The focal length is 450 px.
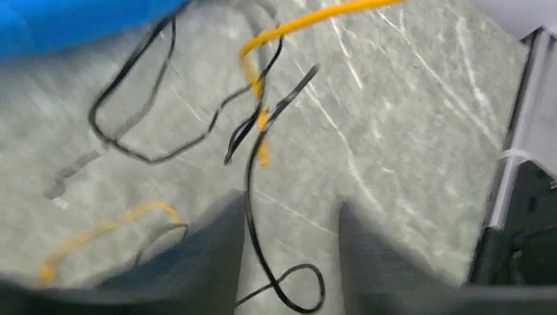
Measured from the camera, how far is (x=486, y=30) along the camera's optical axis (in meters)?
0.446

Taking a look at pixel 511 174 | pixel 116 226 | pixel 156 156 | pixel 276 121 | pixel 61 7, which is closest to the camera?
pixel 61 7

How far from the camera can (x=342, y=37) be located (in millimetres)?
367

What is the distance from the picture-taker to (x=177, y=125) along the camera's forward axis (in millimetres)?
289

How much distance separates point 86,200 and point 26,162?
37 millimetres

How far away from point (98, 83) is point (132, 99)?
0.071ft

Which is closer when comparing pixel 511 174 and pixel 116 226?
pixel 116 226

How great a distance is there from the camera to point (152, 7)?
273 millimetres

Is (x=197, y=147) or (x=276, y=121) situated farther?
(x=276, y=121)

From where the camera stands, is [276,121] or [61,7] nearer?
[61,7]

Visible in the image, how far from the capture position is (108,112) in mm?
277

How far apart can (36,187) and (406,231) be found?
0.236 metres

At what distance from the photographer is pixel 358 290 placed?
0.280 ft

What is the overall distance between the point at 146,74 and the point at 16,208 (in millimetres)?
109

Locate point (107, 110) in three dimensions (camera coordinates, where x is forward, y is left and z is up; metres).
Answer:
(0.277, 0.102, 0.028)

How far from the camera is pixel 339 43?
36.5 centimetres

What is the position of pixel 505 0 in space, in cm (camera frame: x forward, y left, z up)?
(47.9, -25.3, 17.5)

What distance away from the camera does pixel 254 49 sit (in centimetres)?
33.2

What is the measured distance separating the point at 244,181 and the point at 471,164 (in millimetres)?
199

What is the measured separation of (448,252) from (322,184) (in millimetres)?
110

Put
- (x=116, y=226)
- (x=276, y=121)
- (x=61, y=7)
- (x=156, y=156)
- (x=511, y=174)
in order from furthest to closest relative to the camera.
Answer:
(x=511, y=174), (x=276, y=121), (x=156, y=156), (x=116, y=226), (x=61, y=7)

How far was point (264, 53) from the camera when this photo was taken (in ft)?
1.096

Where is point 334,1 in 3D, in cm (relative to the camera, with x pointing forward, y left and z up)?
(38.0, -4.9, 13.4)
